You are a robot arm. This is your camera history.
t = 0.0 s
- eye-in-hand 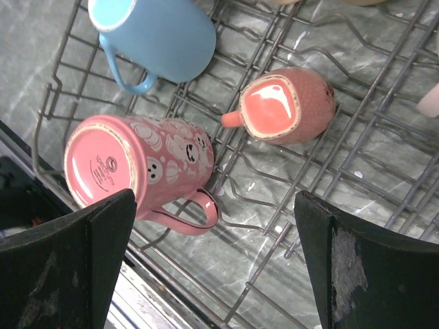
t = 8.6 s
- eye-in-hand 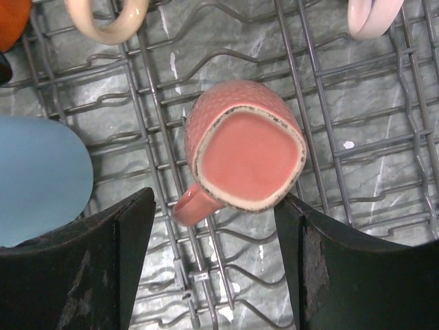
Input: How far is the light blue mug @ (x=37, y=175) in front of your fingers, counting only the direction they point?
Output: 0.7 cm.
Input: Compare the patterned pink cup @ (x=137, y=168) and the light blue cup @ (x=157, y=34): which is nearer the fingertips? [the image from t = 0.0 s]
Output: The patterned pink cup.
